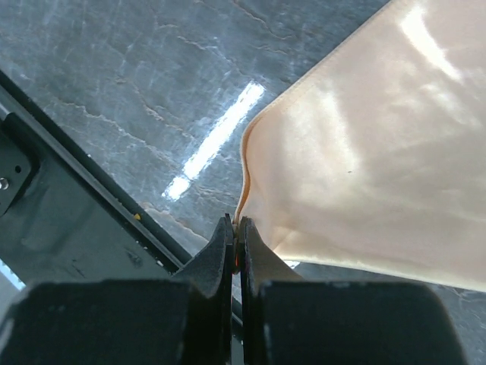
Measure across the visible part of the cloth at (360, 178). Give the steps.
Real size ≈ 15.4 cm
Edge pixels: (360, 27), (360, 268)
Apparent size = 268 - 27 = 241 px
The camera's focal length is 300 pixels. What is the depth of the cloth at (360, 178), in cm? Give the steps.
Depth = focal length · real size / apparent size = 300 · 15.4 / 241 = 19.2 cm
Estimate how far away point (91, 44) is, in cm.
22.4
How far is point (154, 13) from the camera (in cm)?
20.9
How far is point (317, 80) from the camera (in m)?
0.191
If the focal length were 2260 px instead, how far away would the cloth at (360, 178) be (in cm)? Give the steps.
Depth = focal length · real size / apparent size = 2260 · 15.4 / 241 = 144.4 cm
